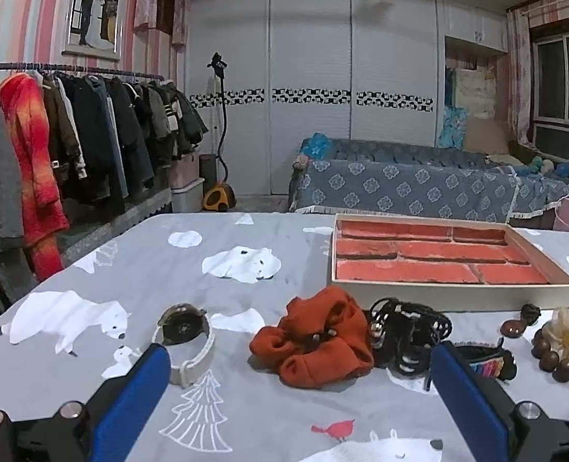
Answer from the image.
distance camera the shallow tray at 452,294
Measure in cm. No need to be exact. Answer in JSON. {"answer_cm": 30}
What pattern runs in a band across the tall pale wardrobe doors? A black and white checkered pattern
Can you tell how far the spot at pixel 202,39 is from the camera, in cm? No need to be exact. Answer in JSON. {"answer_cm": 315}
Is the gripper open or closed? The gripper is open, with its two blue fingers spread wide apart.
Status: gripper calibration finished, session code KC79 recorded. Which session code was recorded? The recorded session code was KC79.
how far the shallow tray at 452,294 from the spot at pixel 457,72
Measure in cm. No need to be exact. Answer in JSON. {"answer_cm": 388}
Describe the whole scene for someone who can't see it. A robot gripper faces a grey patterned surface holding a watch, a scrunchie, some dark corded items and a shallow box with a reddish interior. Behind it is a room with clothes hanging on a rail at the left, tall pale wardrobe doors, and a piece of furniture draped in patterned blue-grey fabric.
